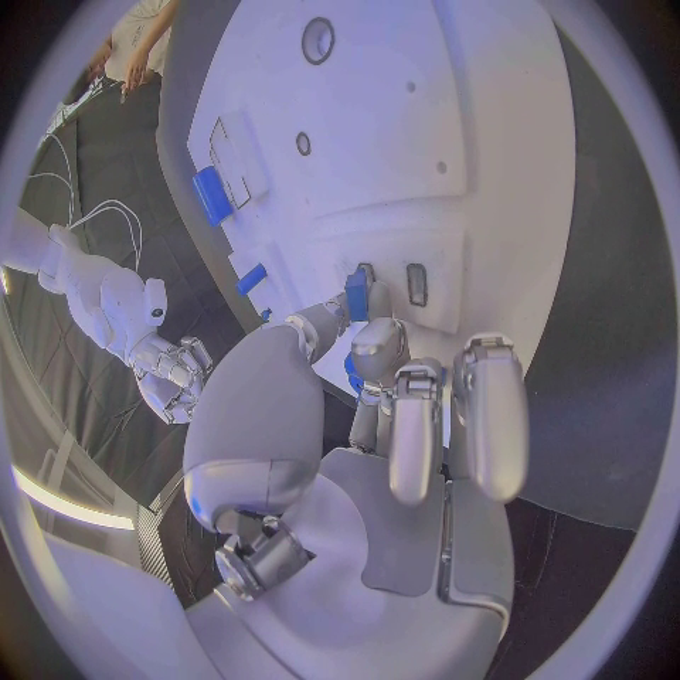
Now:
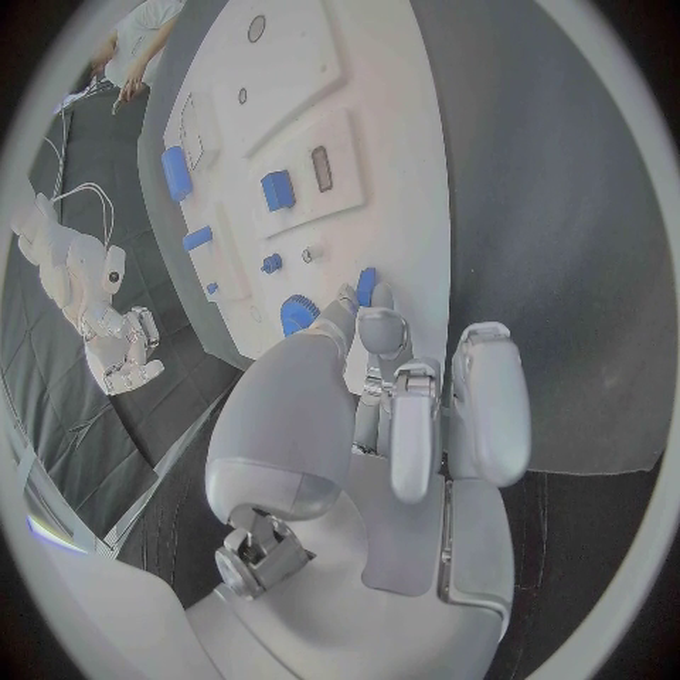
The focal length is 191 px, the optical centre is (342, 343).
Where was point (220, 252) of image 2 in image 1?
[277, 291]
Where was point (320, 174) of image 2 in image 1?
[416, 291]
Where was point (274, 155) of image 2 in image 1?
[354, 237]
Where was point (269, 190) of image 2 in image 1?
[355, 294]
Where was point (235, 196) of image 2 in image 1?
[296, 247]
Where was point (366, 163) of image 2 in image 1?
[467, 296]
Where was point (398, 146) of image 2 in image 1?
[506, 297]
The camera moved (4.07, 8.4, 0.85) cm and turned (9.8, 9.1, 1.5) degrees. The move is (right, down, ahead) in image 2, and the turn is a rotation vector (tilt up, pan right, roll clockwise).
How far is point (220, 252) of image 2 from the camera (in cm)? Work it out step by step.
In image 1: (277, 291)
Lens distortion: too large to triangulate
Depth ≈ 21.0 cm
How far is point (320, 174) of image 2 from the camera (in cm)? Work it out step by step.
In image 1: (416, 291)
Lens distortion: too large to triangulate
Depth ≈ 11.0 cm
